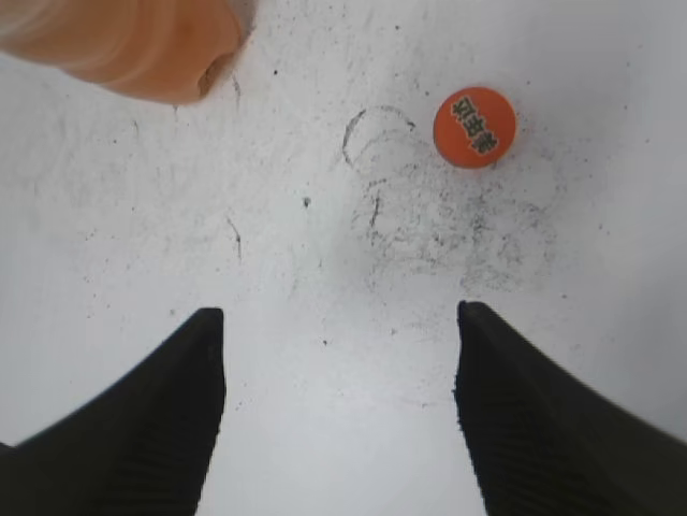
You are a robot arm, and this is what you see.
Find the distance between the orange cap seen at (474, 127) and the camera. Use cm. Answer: Approximately 19cm.
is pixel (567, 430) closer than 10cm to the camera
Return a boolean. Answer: True
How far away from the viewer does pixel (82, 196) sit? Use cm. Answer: Approximately 23cm.
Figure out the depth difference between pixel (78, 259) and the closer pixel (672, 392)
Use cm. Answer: Approximately 4cm.
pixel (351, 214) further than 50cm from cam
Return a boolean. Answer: False
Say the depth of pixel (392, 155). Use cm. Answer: Approximately 21cm.
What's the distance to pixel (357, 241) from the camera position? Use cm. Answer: Approximately 21cm.
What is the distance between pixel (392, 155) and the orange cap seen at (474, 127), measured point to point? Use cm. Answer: Approximately 3cm.
